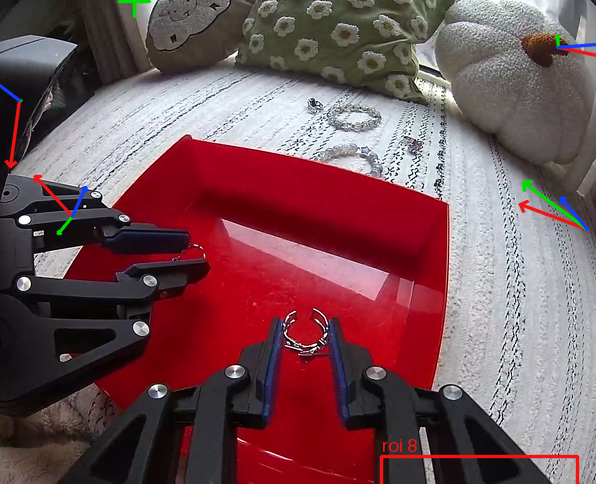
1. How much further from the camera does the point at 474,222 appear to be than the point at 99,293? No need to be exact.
5 inches.
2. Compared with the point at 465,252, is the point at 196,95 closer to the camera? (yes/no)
No.
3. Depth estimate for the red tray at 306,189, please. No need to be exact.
7 inches.
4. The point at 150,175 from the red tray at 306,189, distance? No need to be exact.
5 inches.
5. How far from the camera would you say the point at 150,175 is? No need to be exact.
6 inches.
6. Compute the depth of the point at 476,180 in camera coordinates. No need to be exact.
10 inches.
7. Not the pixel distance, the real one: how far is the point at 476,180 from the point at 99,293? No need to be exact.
14 inches.
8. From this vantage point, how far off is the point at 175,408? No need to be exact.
2 inches.
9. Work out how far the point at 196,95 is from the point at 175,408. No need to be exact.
18 inches.
